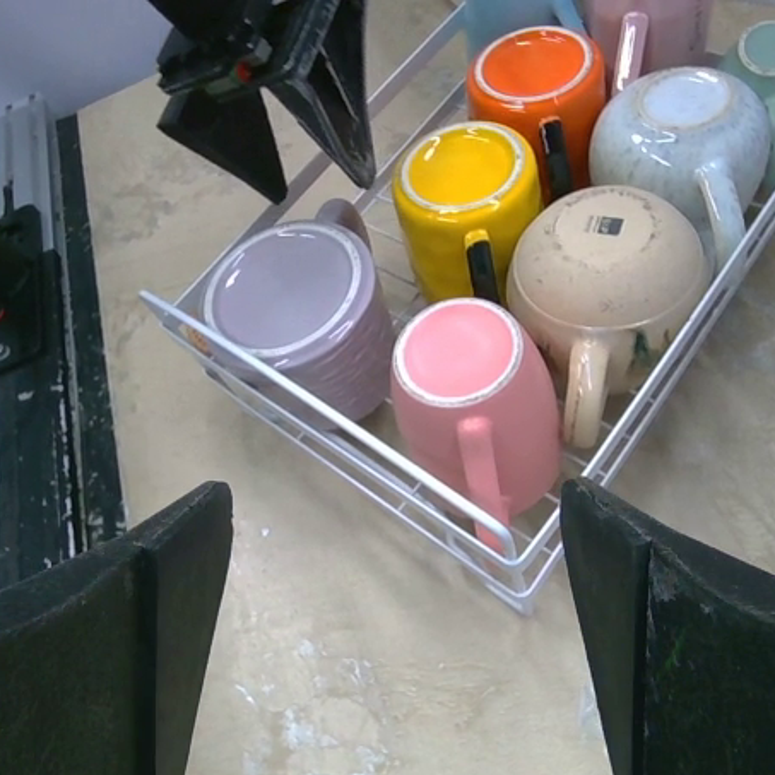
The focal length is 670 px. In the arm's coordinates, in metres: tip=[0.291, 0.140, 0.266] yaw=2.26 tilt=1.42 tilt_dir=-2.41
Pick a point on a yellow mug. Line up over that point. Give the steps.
Yellow mug: at (466, 187)
Going straight down, the gripper lands at: (511, 676)
Gap right in the image: about 0.007 m (measured in the arm's xy plane; from this camera angle, the point appears left of the landing spot)
Gap up in the image: about 0.232 m
Image right, in the arm's axes = (cos(yaw), sin(yaw)) = (cos(2.26), sin(2.26)) = (-0.636, 0.772)
Image up, in the arm's axes = (-sin(yaw), cos(yaw)) = (-0.772, -0.636)
Move = gap right * image right + gap up * image up = 0.007 * (-0.636, 0.772) + 0.232 * (-0.772, -0.636) = (-0.184, -0.142) m
Target = tip + move = (0.291, 0.140) + (-0.184, -0.142) = (0.107, -0.002) m
Length of the move = sqrt((-0.184)^2 + (-0.142)^2) = 0.232 m
Lined up already (within 0.02 m)? 0.232 >= 0.02, so no
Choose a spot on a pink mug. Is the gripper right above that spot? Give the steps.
Pink mug: at (474, 394)
Going straight down, the gripper lands at: (511, 676)
Gap right in the image: about 0.007 m (measured in the arm's xy plane; from this camera angle, the point appears left of the landing spot)
Gap up in the image: about 0.089 m
Image right, in the arm's axes = (cos(yaw), sin(yaw)) = (cos(2.26), sin(2.26)) = (-0.636, 0.772)
Image up, in the arm's axes = (-sin(yaw), cos(yaw)) = (-0.772, -0.636)
Move = gap right * image right + gap up * image up = 0.007 * (-0.636, 0.772) + 0.089 * (-0.772, -0.636) = (-0.073, -0.051) m
Target = tip + move = (0.291, 0.140) + (-0.073, -0.051) = (0.218, 0.089) m
Length of the move = sqrt((-0.073)^2 + (-0.051)^2) = 0.089 m
Lined up (within 0.02 m)? 0.089 >= 0.02, so no
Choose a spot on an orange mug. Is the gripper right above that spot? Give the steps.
Orange mug: at (538, 77)
Going straight down, the gripper lands at: (511, 676)
Gap right in the image: about 0.056 m
Gap up in the image: about 0.312 m
Image right, in the arm's axes = (cos(yaw), sin(yaw)) = (cos(2.26), sin(2.26)) = (-0.636, 0.772)
Image up, in the arm's axes = (-sin(yaw), cos(yaw)) = (-0.772, -0.636)
Move = gap right * image right + gap up * image up = 0.056 * (-0.636, 0.772) + 0.312 * (-0.772, -0.636) = (-0.276, -0.155) m
Target = tip + move = (0.291, 0.140) + (-0.276, -0.155) = (0.015, -0.015) m
Length of the move = sqrt((-0.276)^2 + (-0.155)^2) = 0.317 m
Lined up (within 0.02 m)? 0.317 >= 0.02, so no
